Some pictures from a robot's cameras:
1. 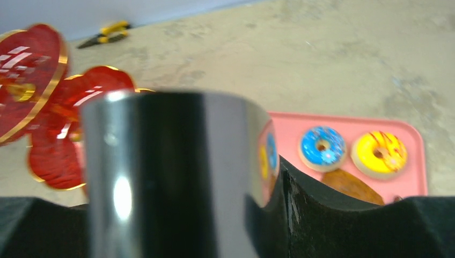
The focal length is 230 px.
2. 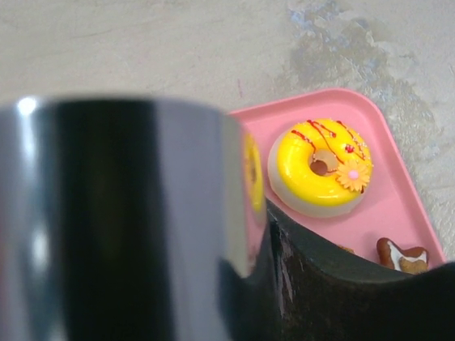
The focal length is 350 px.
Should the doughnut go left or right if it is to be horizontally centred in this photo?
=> left
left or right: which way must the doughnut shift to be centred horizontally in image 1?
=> left
